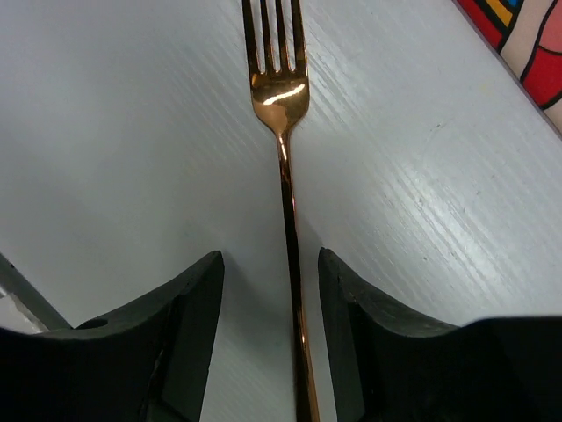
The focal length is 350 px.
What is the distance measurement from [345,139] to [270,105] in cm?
3.2

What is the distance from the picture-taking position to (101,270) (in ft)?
0.52

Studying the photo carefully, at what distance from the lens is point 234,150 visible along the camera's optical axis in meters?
0.14

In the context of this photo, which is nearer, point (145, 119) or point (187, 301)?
point (187, 301)

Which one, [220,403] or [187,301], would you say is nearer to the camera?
[187,301]

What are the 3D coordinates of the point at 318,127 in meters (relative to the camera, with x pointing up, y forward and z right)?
(0.035, 0.139, 0.014)

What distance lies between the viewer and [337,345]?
0.339 ft

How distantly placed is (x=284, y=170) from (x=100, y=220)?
3.34 inches

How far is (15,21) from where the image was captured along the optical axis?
13.9 cm

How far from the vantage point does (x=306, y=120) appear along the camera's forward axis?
0.14 m

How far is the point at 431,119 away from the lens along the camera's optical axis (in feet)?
0.44

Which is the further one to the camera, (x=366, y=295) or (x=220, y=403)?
(x=220, y=403)

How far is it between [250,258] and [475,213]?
9.5 centimetres

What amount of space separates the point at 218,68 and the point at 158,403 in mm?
117

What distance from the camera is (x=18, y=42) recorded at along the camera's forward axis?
141 millimetres

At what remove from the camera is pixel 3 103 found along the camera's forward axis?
0.15 meters

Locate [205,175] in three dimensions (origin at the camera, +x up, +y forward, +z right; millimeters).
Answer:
(16, 146, -33)
